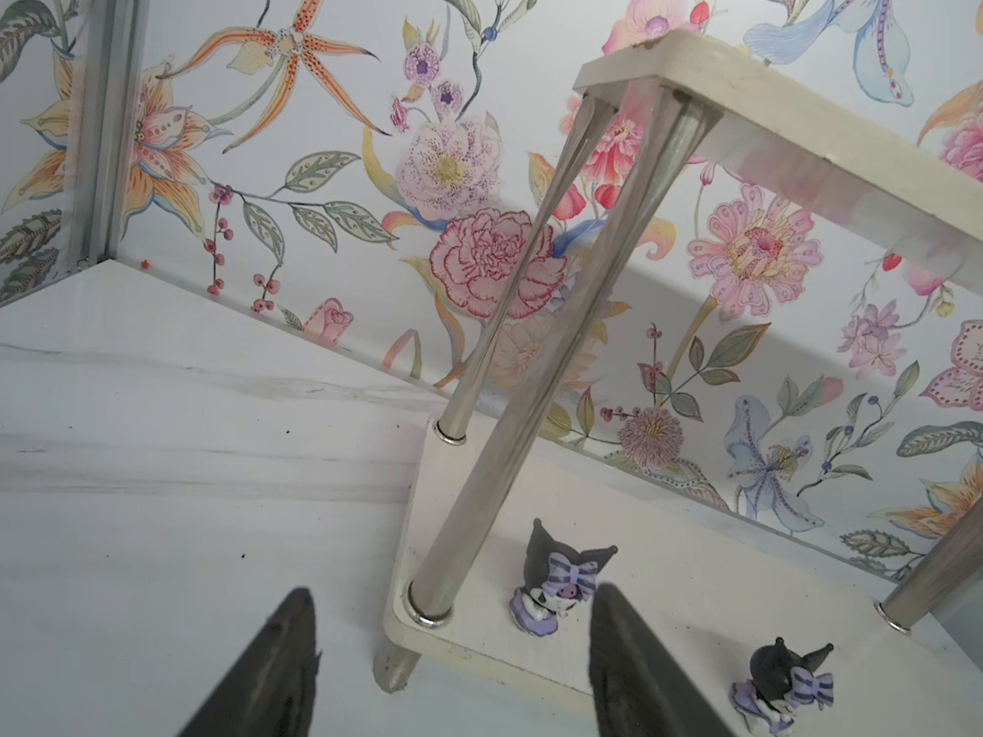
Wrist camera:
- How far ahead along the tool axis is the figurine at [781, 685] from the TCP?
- 11.2 cm
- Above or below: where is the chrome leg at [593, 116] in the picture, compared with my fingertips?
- Above
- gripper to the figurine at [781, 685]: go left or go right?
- Right
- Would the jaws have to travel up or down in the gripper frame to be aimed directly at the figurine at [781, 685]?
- Down
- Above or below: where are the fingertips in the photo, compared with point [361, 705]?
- Above
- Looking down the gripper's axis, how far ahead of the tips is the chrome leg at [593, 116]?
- 28.5 cm
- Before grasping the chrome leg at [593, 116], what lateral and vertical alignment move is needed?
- Right 9.4 cm / up 5.9 cm
